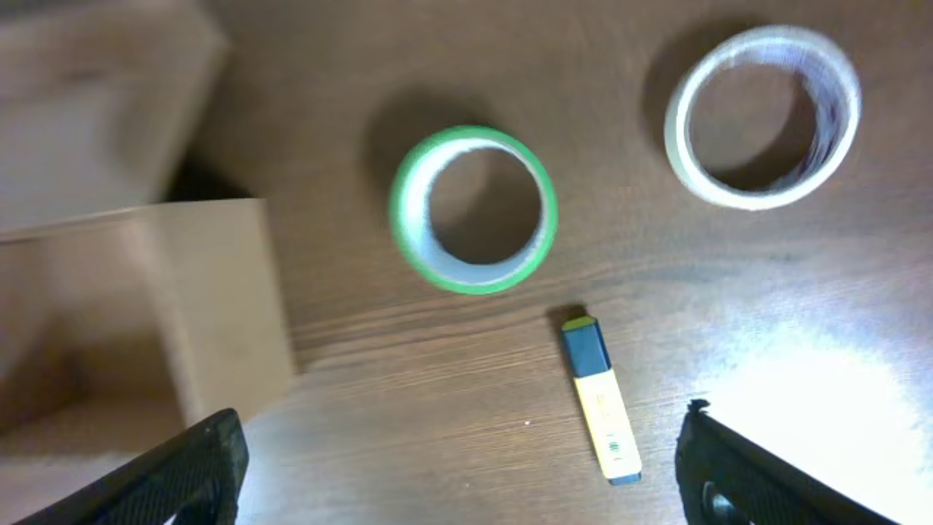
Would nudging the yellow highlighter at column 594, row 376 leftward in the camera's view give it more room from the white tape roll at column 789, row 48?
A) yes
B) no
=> A
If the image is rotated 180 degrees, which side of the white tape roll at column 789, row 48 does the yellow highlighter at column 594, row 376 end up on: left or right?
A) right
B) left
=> A
